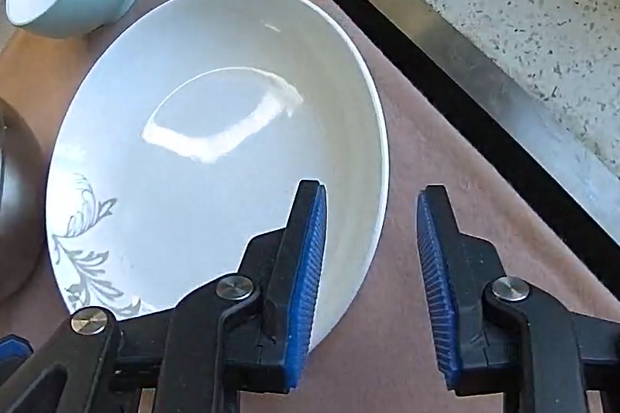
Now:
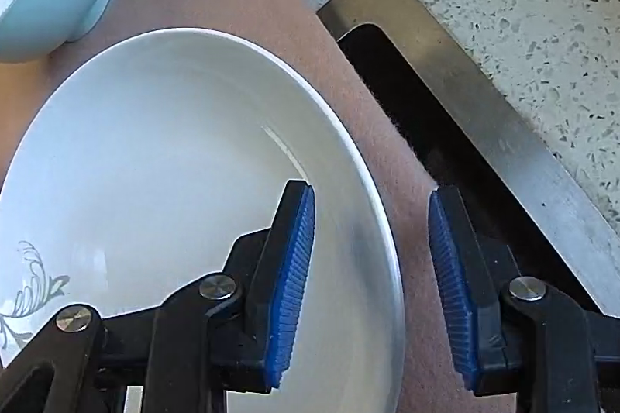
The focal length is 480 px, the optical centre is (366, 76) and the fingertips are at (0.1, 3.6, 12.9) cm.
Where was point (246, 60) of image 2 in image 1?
[275, 1]
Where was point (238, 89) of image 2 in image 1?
[266, 27]
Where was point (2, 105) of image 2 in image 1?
[44, 83]
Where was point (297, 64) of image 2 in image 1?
[316, 4]
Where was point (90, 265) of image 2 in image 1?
[138, 185]
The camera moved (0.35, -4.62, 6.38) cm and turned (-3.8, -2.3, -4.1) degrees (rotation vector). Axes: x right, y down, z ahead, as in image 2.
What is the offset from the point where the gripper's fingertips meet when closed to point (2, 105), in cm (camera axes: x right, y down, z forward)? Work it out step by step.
Same point in image 1: (44, 83)
Lens distortion: too large to triangulate
Depth ~ 22.9 cm
Right of the camera ~ -22.1 cm
Down from the camera ~ 1.8 cm
From the fingertips = (right, down, depth) - fingertips = (-22.1, 1.8, 22.9) - (0.1, 3.6, 12.9) = (-22.2, -1.8, 10.0) cm
Is that point where the fingertips would close? no
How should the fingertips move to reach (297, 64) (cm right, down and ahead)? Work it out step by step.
Same point in image 1: (316, 4)
Lens distortion: small
Corrected for the turn = (316, 4) rotated by (3.8, 2.3, 4.1) degrees = (341, -31)
Parallax in y = -31 - 64 = -95 px
Pixels from centre = -31 - 76 = -107 px
Depth = (focal length * move down - pixels from centre * move ahead) / parallax = (480 * (-4.62) - (-107) * 6.38) / (-95) = (-2217.6 - (-682.66)) / (-95) = -1534.94 / (-95) = 16.2 cm
Right of the camera = (x - centre x) * depth / focal length = (297 - 366) * 16.2 / 480 = -2.3 cm
Down from the camera = (y - centre y) * depth / focal length = (64 - 76) * 16.2 / 480 = -0.4 cm
From the fingertips = (right, down, depth) - fingertips = (-2.3, -0.4, 16.2) - (0.1, 3.6, 12.9) = (-2.4, -4.0, 3.3) cm
Is that point where the fingertips would close? no
